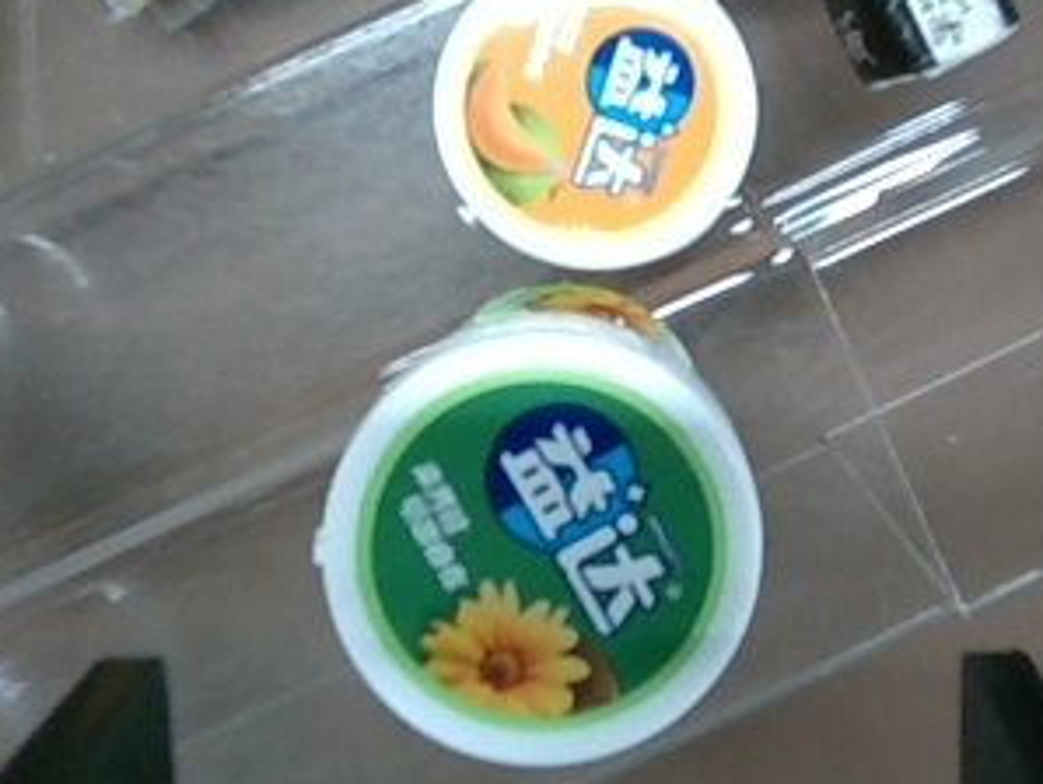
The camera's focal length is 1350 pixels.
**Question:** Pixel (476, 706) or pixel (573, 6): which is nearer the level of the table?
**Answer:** Pixel (573, 6).

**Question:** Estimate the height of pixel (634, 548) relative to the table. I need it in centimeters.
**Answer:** About 23cm.

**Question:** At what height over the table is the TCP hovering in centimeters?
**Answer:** About 24cm.

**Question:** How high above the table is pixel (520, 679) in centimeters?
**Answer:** About 23cm.

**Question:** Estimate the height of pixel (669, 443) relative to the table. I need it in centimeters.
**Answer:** About 23cm.

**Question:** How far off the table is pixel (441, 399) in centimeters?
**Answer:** About 23cm.

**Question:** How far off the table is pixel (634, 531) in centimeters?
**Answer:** About 23cm.

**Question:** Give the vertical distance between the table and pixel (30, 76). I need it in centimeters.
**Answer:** About 0cm.

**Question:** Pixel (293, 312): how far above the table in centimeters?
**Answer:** About 0cm.

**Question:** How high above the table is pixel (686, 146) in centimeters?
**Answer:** About 17cm.

